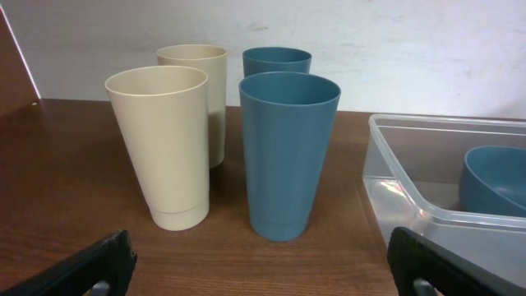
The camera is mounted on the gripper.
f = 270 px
For a two-finger grasp, how wide is the blue cup at pixel (287, 152)? [millimetres] -> 74
How far does the camera sit from the cream cup at pixel (164, 148)? [millimetres] -> 241
How long is the blue cup at pixel (287, 152) please? [millimetres] -> 178
Can you tell whether the cream cup at pixel (164, 148) is broader than 100 millimetres? Yes or no? -> No.
Tell me how far it is between the cream cup at pixel (164, 148) and the blue bowl at pixel (499, 176). [millimetres] -> 427
how long is the cream cup at pixel (164, 148)
[millimetres] -> 178
